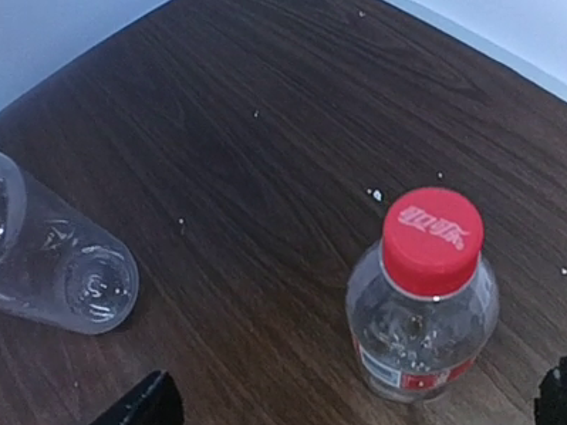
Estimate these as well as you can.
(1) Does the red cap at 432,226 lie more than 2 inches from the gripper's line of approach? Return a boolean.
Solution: false
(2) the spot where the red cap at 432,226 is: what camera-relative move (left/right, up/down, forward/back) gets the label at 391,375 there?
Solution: right 0.3 inches, then up 2.7 inches, then back 1.7 inches
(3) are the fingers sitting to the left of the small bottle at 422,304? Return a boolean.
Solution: true
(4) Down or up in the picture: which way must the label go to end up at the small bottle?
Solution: up
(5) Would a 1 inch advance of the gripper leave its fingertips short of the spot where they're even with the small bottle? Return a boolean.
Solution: true
